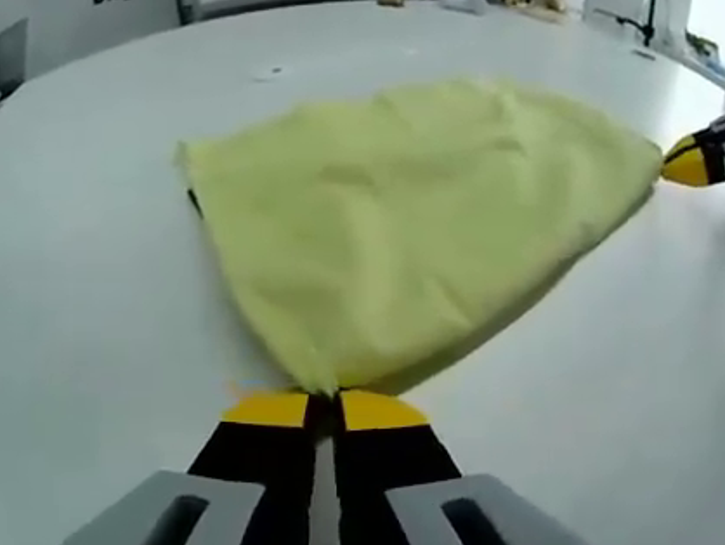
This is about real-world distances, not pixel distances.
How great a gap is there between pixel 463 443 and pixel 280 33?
0.645m

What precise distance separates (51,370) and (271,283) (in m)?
0.114

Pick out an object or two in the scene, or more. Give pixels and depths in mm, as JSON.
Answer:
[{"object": "wide white tabletop", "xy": [28, 332], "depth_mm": 127}]

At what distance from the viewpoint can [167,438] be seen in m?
0.110

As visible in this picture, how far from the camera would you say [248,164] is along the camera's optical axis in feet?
0.691

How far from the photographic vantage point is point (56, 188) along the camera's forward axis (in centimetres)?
21.0

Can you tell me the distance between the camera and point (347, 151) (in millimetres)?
217

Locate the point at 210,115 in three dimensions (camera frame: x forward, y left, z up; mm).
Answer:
(284, 134, 137)

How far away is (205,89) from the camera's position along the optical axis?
334mm

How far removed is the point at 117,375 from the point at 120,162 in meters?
0.190

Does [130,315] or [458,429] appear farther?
[130,315]

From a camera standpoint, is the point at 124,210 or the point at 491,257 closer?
the point at 491,257

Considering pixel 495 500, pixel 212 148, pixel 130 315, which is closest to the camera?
pixel 495 500

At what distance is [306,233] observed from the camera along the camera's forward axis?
6.58 inches

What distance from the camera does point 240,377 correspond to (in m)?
0.130

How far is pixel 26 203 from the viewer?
196 millimetres

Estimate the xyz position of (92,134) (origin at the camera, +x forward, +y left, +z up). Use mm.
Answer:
(271, 264, 128)

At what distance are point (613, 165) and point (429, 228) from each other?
0.181 m
